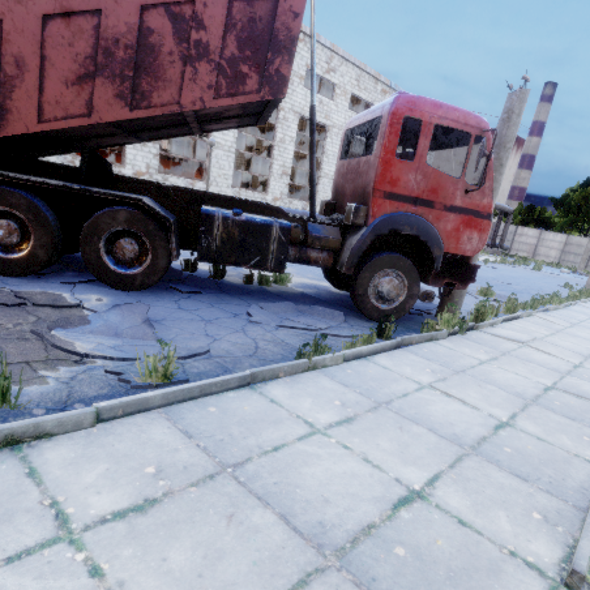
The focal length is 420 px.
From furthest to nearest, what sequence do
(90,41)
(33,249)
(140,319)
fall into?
1. (33,249)
2. (90,41)
3. (140,319)

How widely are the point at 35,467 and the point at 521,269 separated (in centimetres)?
3392

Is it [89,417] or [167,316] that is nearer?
[89,417]

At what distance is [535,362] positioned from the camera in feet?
22.6

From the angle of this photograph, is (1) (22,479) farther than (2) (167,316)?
No

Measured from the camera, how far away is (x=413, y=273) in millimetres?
7467

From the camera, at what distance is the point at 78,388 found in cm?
373

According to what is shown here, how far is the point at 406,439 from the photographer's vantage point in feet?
12.1

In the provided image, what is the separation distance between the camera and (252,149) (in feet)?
144

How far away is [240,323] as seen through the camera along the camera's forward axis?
20.7ft

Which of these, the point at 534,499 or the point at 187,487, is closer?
the point at 187,487

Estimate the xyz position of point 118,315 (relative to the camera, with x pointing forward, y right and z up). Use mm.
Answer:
(5379, -2174, -287)

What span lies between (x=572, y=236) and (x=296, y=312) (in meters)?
50.5

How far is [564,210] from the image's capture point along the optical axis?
156 ft

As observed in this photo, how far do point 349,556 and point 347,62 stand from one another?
32.2 m

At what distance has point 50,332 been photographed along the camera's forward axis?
4.86 m

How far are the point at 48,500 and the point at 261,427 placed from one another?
5.21 feet

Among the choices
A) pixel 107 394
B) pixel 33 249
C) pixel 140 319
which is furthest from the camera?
pixel 33 249

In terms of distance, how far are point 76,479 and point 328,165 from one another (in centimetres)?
3020

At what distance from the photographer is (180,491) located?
2627 millimetres

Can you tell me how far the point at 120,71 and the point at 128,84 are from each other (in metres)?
0.16

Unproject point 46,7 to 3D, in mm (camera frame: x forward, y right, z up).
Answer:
(5720, -2962, 3415)

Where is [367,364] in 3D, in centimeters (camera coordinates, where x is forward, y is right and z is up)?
(544, 98, -95)
